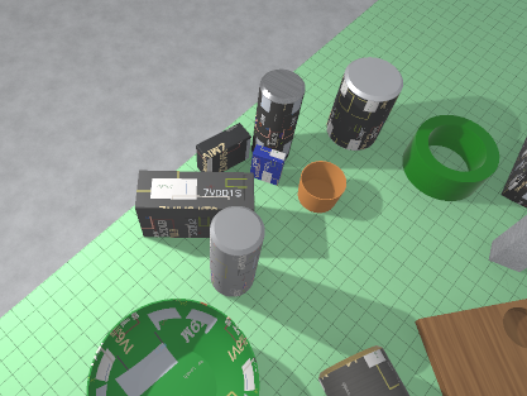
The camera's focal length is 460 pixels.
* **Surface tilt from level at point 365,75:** 0 deg
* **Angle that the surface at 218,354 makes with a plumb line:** 53 deg
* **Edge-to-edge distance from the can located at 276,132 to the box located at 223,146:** 0.7 centimetres
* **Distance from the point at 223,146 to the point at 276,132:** 7.0 centimetres
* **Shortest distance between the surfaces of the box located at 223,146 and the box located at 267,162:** 1.6 centimetres
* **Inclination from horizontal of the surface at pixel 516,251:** 90 deg
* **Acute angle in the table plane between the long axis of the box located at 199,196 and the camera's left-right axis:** 2 deg
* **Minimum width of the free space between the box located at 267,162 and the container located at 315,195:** 2.5 centimetres
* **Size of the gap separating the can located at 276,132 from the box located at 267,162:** 0.8 centimetres
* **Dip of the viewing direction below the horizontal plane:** 60 deg
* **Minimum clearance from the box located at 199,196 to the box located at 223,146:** 3.5 centimetres
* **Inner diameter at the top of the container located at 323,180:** 5.6 centimetres
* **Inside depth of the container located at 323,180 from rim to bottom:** 3.8 centimetres
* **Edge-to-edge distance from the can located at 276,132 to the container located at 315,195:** 3.7 centimetres
